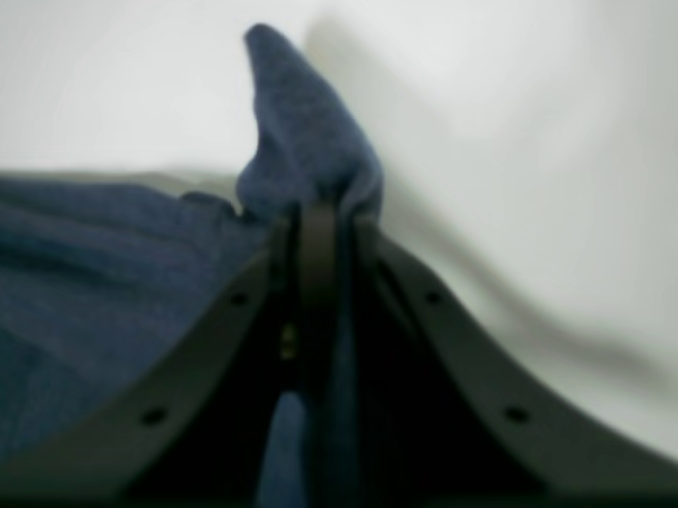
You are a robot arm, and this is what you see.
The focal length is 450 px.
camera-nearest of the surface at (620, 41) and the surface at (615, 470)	the surface at (615, 470)
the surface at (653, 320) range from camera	0.130 metres
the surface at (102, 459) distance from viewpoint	0.049 metres
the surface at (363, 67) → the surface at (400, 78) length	0.016 metres
